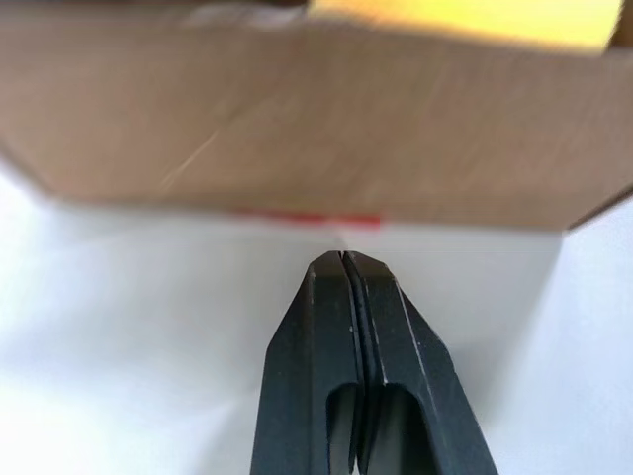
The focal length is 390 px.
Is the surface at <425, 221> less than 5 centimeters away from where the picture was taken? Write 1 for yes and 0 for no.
0

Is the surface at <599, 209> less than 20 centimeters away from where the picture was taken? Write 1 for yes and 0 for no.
1

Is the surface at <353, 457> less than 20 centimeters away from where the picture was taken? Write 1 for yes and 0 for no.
1

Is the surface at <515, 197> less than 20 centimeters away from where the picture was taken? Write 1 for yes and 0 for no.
1

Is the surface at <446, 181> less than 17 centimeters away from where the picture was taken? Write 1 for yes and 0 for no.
1

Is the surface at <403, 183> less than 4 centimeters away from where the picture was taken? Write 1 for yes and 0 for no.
0

